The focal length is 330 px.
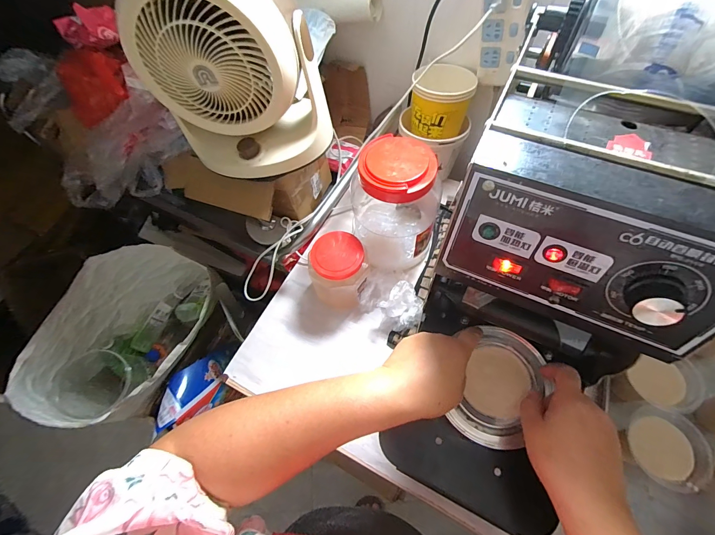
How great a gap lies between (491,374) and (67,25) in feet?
3.368

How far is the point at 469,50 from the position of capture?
2.028 feet

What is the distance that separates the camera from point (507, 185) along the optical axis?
9.37 inches

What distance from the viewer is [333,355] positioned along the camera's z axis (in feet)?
1.934

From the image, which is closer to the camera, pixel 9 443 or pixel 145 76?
pixel 145 76

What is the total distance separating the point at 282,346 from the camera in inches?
23.53

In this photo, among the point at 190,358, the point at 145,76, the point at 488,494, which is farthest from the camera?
the point at 190,358

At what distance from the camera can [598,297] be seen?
258 mm

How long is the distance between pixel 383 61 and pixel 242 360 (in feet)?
2.223

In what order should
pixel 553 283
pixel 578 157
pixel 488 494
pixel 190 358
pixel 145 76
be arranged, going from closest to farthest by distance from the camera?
pixel 578 157, pixel 553 283, pixel 488 494, pixel 145 76, pixel 190 358

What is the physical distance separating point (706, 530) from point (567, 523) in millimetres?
365

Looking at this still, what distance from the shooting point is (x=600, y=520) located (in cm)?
24.6

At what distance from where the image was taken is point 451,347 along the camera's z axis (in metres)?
0.325

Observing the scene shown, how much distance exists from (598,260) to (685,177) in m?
0.076

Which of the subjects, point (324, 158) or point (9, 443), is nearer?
point (324, 158)

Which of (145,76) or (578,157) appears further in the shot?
(145,76)

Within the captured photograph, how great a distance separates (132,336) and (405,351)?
0.882 meters

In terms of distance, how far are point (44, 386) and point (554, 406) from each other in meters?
0.935

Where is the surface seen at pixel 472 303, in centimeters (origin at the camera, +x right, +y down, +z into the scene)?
(12.9, 4.0, 36.8)

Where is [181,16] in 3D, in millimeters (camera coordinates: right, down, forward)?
(-203, -290, 379)

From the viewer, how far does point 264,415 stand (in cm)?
28.3

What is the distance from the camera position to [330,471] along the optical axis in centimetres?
111.6

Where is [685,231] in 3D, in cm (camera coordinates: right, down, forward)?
(20.5, -2.3, 20.6)
